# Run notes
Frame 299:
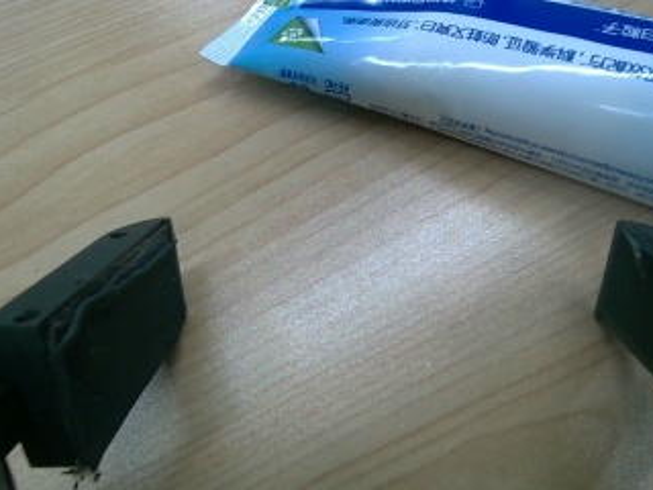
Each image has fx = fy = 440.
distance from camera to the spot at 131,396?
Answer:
7 centimeters
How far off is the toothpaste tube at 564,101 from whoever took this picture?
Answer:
9 centimeters
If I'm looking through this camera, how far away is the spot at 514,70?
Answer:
9 centimeters
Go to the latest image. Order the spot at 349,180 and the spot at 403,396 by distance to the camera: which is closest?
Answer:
the spot at 403,396
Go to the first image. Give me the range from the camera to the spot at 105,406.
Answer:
7 centimeters
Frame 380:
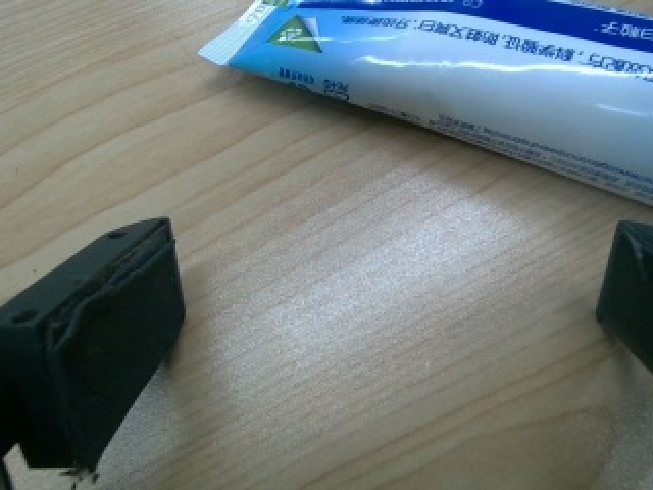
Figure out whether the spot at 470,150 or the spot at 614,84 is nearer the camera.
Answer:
the spot at 614,84
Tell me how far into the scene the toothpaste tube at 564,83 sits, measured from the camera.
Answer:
9 centimeters
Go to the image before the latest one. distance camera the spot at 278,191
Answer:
11 centimeters
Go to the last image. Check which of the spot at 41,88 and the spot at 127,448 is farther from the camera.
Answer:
the spot at 41,88
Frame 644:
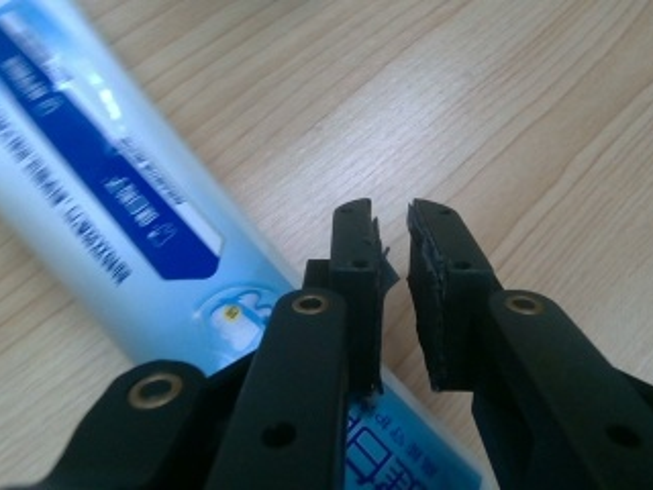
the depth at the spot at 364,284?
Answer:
8 centimeters
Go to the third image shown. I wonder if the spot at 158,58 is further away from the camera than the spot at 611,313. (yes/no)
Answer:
yes
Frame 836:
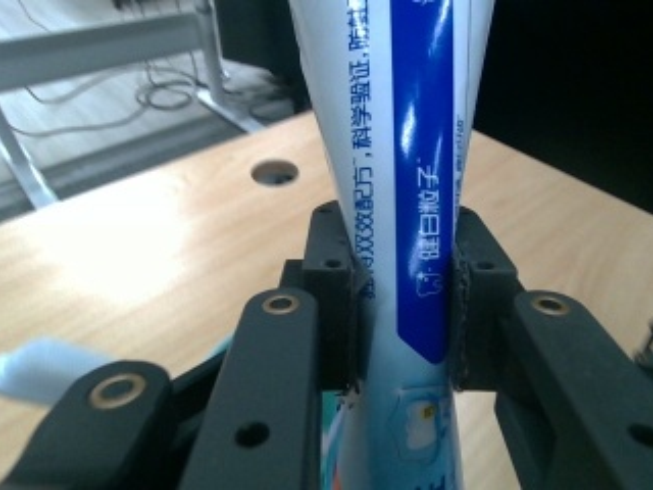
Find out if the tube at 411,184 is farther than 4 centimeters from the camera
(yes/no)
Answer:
yes
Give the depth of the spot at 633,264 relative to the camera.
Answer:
37 centimeters
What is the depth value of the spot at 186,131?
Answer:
175 centimeters
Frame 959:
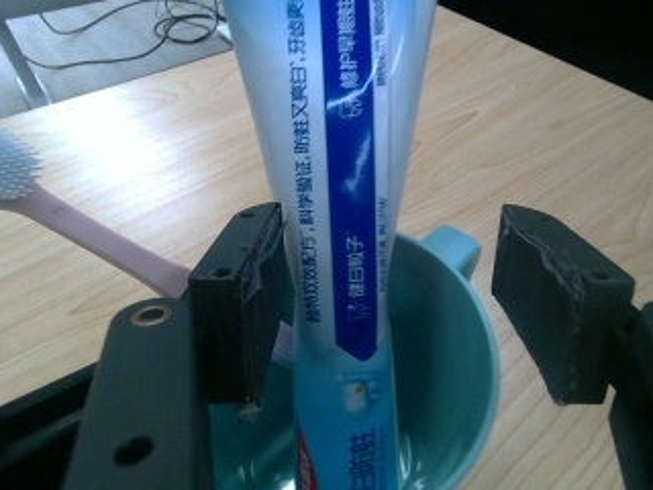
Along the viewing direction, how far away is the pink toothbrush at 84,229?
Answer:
10 centimeters
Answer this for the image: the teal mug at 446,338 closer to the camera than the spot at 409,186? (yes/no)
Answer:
yes
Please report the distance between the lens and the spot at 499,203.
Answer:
29 centimeters
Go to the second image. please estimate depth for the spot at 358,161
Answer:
11 centimeters
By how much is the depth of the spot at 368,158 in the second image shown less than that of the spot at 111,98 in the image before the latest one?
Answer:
179 centimeters
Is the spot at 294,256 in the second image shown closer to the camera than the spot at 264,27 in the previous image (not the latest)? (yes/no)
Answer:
yes
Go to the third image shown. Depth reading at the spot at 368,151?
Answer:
14 centimeters
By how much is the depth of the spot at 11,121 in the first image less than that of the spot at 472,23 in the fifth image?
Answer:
36 centimeters
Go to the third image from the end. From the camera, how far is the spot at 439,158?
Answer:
14 centimeters
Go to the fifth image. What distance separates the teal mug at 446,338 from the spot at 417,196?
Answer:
18 centimeters
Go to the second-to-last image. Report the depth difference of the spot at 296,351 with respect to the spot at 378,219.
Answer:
-2 centimeters
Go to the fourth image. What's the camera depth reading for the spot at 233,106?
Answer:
186 centimeters
